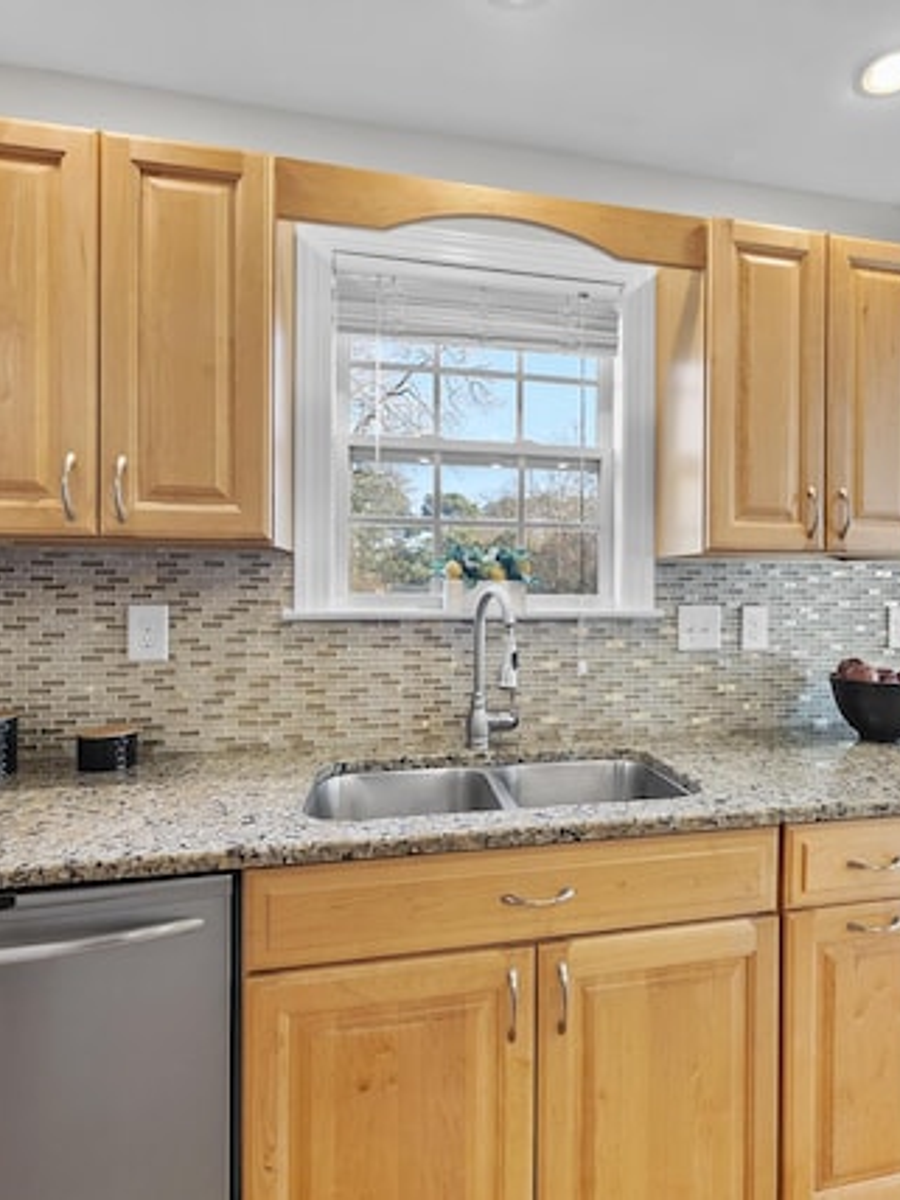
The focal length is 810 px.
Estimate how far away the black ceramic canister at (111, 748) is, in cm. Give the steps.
Endpoints: (75, 747), (139, 747)
Real size ~ 14.2 cm
Apparent size = 139 - 75 = 64 px
Depth = focal length * real size / apparent size = 810 * 14.2 / 64 = 179.7 cm
